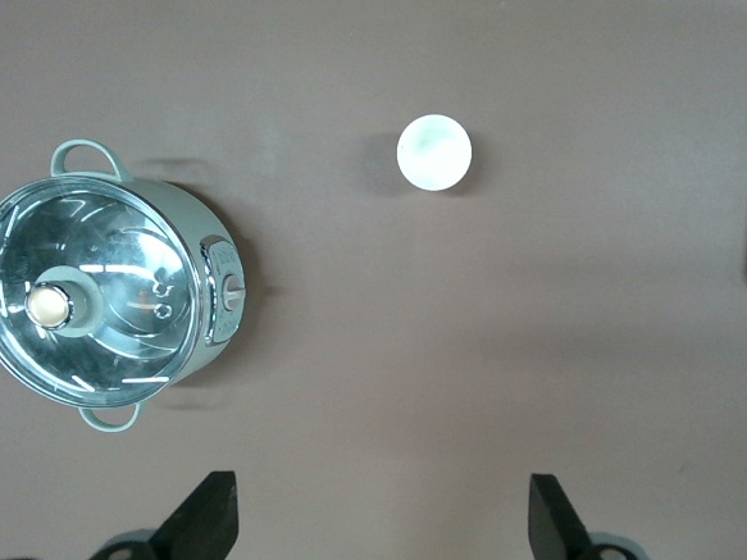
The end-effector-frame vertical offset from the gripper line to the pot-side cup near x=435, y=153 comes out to 200 mm up.
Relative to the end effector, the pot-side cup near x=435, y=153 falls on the right.
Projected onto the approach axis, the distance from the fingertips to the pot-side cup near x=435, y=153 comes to 383 mm.
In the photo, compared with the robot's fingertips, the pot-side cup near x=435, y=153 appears higher.
